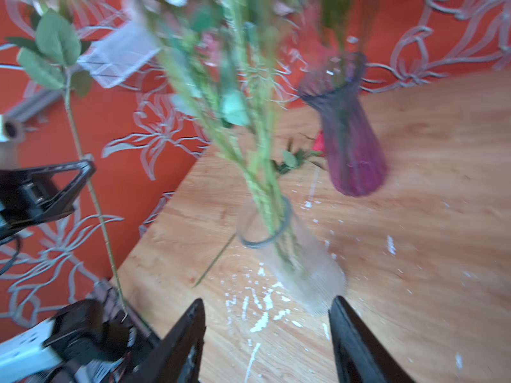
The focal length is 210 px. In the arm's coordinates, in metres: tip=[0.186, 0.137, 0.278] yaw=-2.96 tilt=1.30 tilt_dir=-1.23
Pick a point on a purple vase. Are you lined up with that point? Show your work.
Purple vase: pixel (354, 153)
Spot straight below the gripper: (374, 376)
Error right in the picture ~ 0.072 m (measured in the arm's xy plane; from this camera angle, the point appears left of the landing spot)
Error up in the picture ~ 0.256 m
Picture right, in the arm's axes = (cos(yaw), sin(yaw)) = (cos(-2.96), sin(-2.96)) = (-0.984, -0.181)
Picture up, in the arm's axes = (-sin(yaw), cos(yaw)) = (0.181, -0.984)
Move = error right * picture right + error up * picture up = 0.072 * (-0.984, -0.181) + 0.256 * (0.181, -0.984) = (-0.025, -0.265) m
New position = tip + move = (0.186, 0.137) + (-0.025, -0.265) = (0.161, -0.128) m
Distance to move = sqrt((-0.025)**2 + (-0.265)**2) = 0.266 m
Lined up (within 0.02 m)? 0.266 >= 0.02, so no
